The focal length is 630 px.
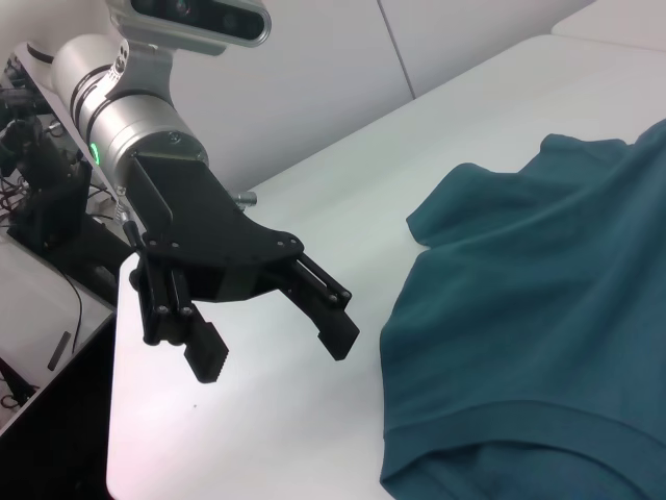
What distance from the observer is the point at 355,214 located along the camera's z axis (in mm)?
608

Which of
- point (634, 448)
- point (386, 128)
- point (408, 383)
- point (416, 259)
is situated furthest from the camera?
point (386, 128)

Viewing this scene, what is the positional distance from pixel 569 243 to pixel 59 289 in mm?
1646

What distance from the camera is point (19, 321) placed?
176.7cm

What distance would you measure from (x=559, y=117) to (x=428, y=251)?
0.732 feet

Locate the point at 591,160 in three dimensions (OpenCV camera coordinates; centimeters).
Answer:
(19.3, -7.0, 48.6)

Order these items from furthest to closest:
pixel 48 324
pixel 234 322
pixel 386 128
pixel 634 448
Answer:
1. pixel 48 324
2. pixel 386 128
3. pixel 234 322
4. pixel 634 448

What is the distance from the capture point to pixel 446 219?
0.504 m

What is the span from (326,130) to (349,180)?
0.169m

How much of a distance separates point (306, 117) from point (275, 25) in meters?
0.119

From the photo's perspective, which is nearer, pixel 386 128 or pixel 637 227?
pixel 637 227

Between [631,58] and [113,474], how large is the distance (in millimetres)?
590

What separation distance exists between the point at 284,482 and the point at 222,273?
0.140 m

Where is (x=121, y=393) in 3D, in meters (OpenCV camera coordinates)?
(-0.178, 0.114, 0.518)

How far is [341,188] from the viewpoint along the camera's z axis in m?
0.674

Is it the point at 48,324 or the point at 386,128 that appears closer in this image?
the point at 386,128

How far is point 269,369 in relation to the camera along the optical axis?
460mm

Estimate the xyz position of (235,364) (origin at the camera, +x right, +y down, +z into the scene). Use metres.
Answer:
(-0.079, 0.085, 0.482)

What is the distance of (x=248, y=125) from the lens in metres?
0.793

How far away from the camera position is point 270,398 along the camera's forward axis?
1.416 feet

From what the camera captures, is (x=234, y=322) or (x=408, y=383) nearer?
(x=408, y=383)

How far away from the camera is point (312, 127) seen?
0.820 metres

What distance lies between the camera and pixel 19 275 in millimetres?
1727
